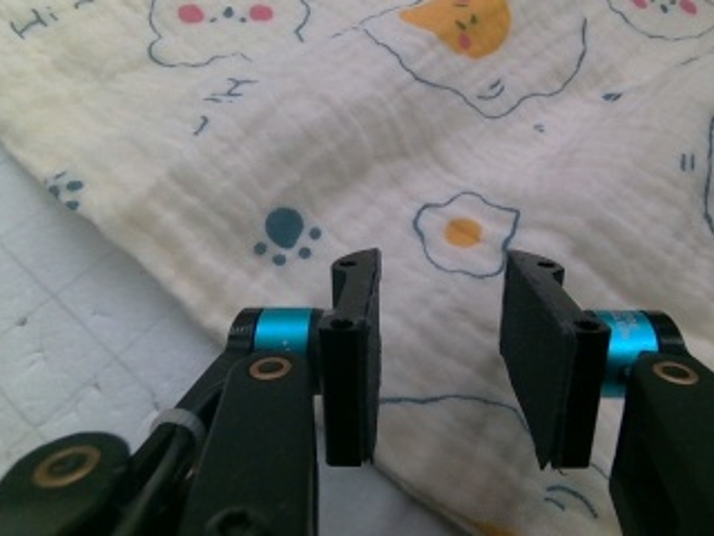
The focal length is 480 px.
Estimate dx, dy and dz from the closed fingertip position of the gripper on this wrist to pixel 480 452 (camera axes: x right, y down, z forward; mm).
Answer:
(8, 34, -7)

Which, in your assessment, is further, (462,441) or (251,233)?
(251,233)

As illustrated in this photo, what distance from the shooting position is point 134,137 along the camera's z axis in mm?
141

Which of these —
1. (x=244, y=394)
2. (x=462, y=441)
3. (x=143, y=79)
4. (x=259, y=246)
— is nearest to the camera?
(x=244, y=394)

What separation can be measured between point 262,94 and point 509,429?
11.1cm

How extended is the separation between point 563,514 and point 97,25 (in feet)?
0.662

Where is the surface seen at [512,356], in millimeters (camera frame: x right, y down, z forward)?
(31, 18, 94)

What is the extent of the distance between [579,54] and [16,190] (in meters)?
0.185

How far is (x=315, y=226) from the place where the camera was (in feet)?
0.433

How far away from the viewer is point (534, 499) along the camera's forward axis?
10.0 cm

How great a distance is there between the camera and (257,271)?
0.409ft

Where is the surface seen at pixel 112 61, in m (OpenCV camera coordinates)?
(-0.079, -0.067, 0.162)

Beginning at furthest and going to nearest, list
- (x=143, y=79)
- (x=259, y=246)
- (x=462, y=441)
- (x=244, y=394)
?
(x=143, y=79)
(x=259, y=246)
(x=462, y=441)
(x=244, y=394)

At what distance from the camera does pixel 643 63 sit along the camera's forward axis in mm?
172

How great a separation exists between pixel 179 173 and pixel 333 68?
2.20 inches

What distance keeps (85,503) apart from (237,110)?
0.111m

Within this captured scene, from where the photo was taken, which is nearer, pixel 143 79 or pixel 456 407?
pixel 456 407

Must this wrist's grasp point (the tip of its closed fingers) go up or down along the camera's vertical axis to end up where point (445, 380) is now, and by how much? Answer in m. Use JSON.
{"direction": "down", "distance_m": 0.020}

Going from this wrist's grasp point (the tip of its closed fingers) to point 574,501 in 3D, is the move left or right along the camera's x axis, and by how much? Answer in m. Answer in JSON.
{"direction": "right", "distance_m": 0.028}

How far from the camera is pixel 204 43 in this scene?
0.168 m

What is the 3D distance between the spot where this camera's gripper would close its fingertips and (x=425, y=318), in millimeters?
11

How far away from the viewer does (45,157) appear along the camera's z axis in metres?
0.140

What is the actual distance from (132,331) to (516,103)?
0.438 ft

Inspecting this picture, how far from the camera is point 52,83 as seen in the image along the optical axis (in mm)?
156

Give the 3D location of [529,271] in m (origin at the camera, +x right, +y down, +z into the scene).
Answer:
(0.033, 0.001, 0.089)

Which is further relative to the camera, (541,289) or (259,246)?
(259,246)

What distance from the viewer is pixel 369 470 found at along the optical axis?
0.103m
